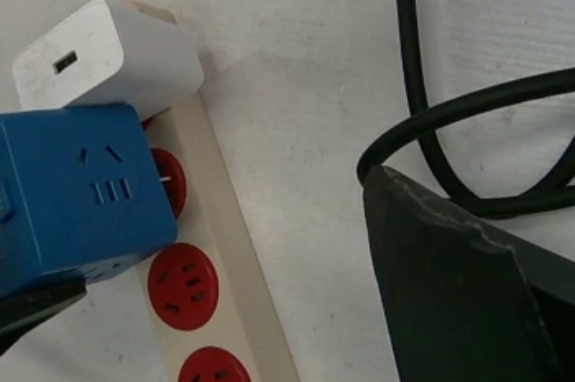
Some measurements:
- Should the gripper move right or left so that it ends up closer to the white charger near (107,54)?
= left
- Can you tell me whether moving the gripper 20 centimeters forward would bring its fingertips beyond the white charger near (107,54)? Answer yes or no.
= Yes.
